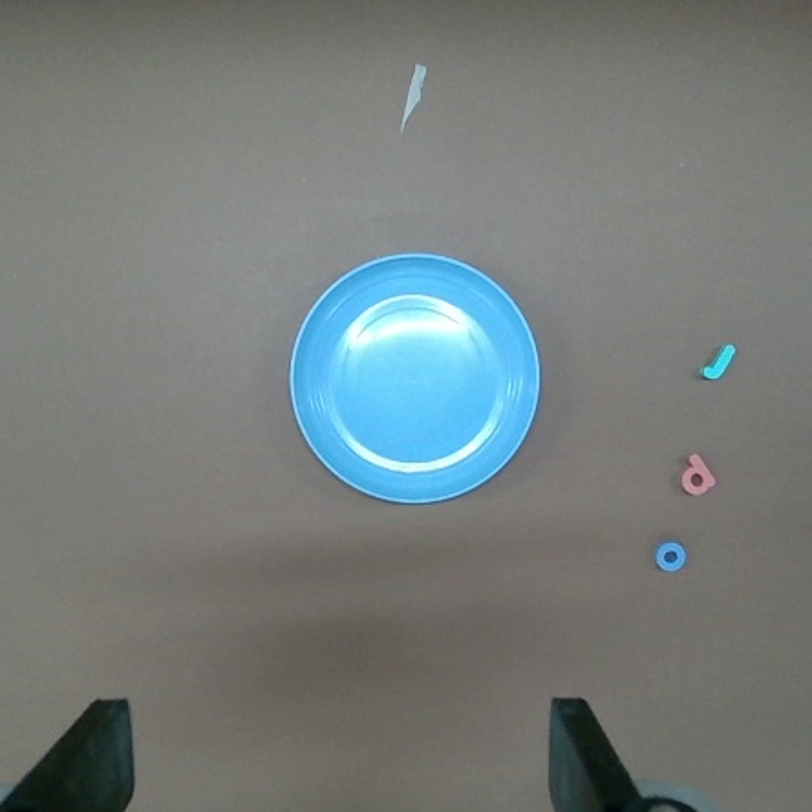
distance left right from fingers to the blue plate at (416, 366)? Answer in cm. Right 3.3 centimetres
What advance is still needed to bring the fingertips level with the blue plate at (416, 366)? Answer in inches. 16.8 inches
